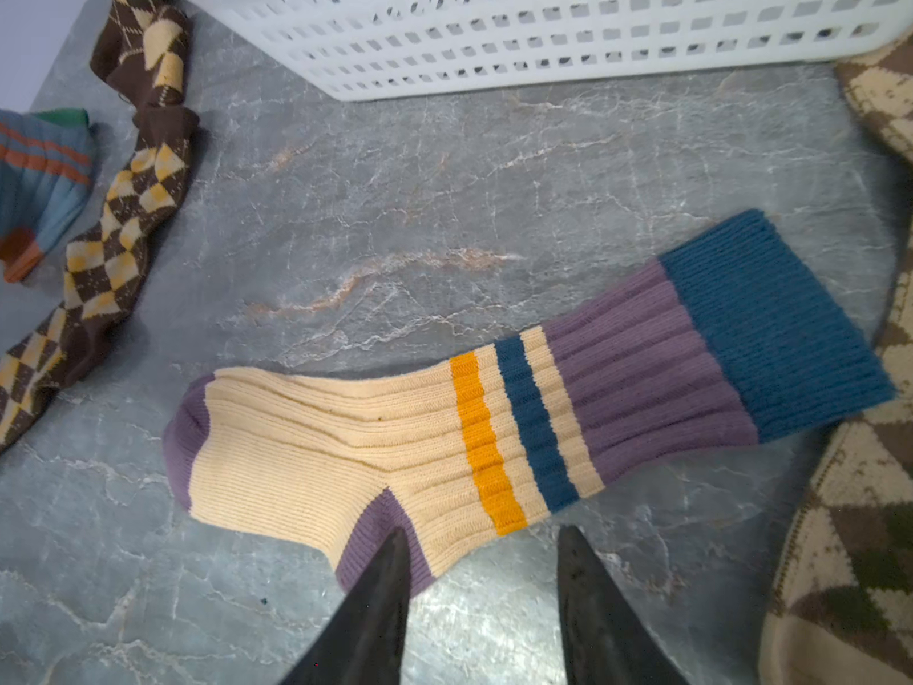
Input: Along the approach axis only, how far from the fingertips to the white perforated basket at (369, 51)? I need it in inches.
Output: Depth-wise, along the approach, the white perforated basket at (369, 51) lies in front of the fingers by 6.5 in.
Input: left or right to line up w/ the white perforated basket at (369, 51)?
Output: To bring the tool in line with the white perforated basket at (369, 51), nudge it left.
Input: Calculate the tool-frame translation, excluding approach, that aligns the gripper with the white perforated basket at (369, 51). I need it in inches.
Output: The alignment correction needed for the white perforated basket at (369, 51) in the gripper frame is 2.2 in to the left and 4.7 in up.
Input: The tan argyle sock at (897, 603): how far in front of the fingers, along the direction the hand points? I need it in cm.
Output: The axial distance from the jaws to the tan argyle sock at (897, 603) is 0.6 cm.
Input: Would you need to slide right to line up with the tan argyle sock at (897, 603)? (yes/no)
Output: yes
